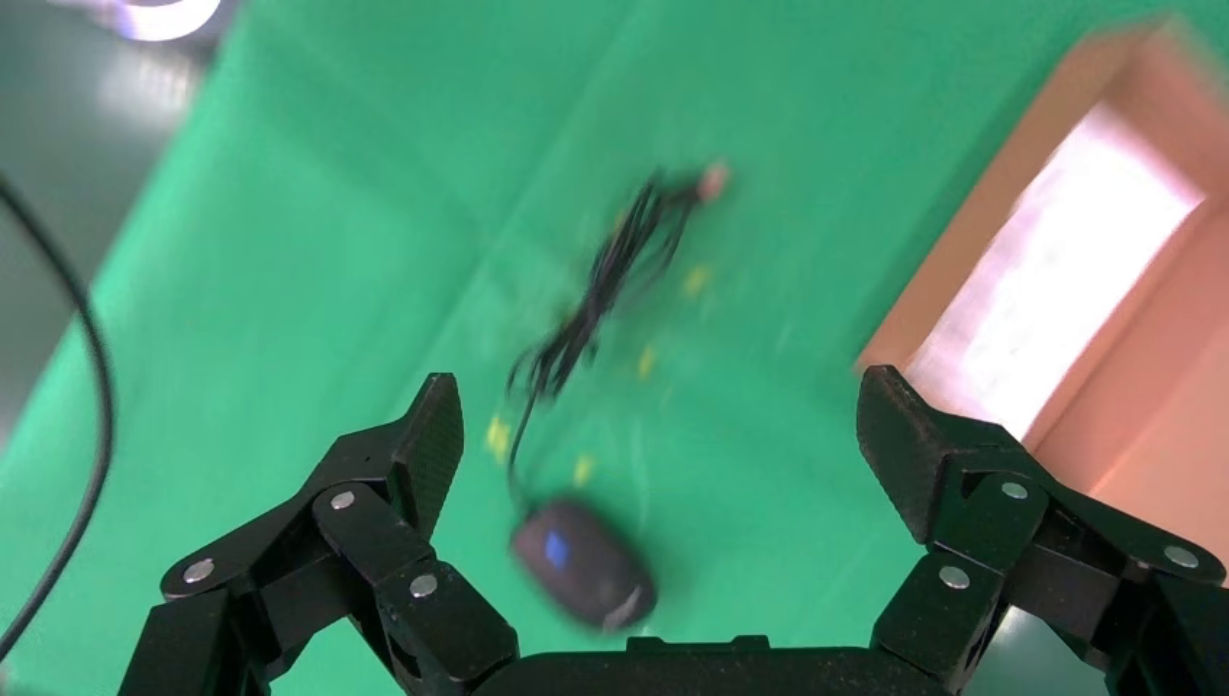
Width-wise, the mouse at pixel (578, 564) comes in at 6 cm.
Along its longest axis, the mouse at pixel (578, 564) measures 10 cm.
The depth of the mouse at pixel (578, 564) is 38 cm.
